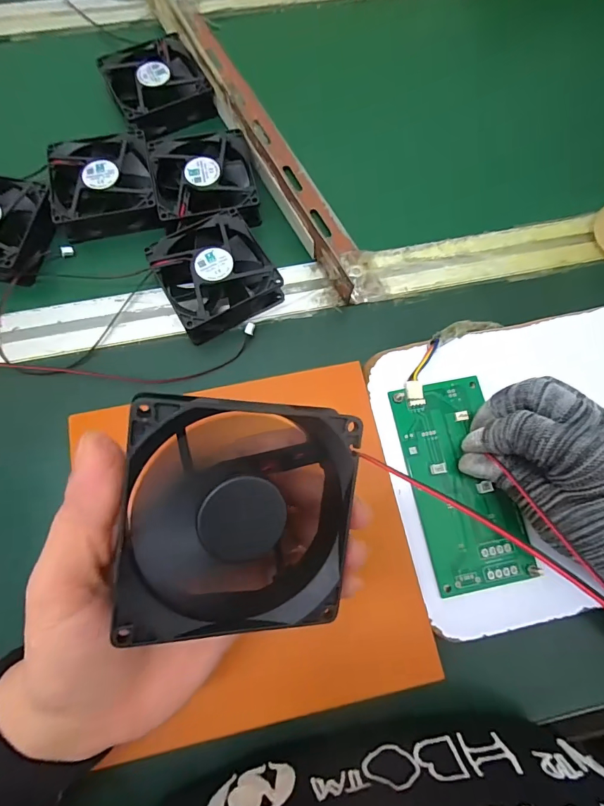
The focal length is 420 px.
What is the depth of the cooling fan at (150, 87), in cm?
37.2
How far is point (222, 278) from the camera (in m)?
0.307
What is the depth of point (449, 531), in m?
0.271
